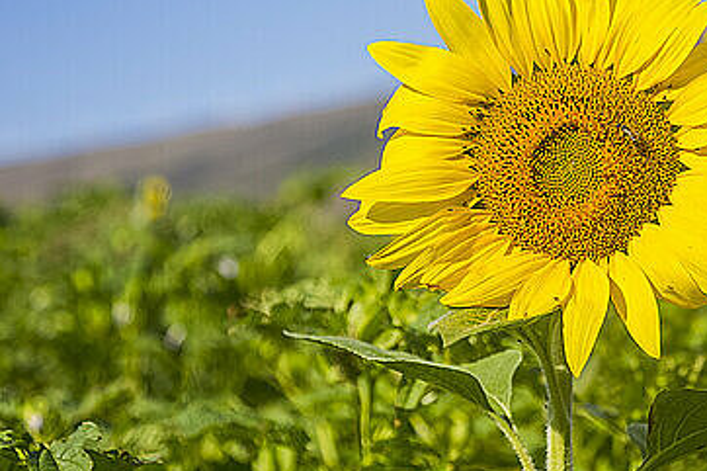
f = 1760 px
Q1. What's the range from the camera to the sunflower near 569,151, in cm?
A1. 63 cm

Q2. Determine whether the sunflower center disc near 575,163 is narrower than 4 cm. Answer yes or no.
A2. no

Q3. Depth reading at the sunflower center disc near 575,163, in cm?
A3. 64 cm

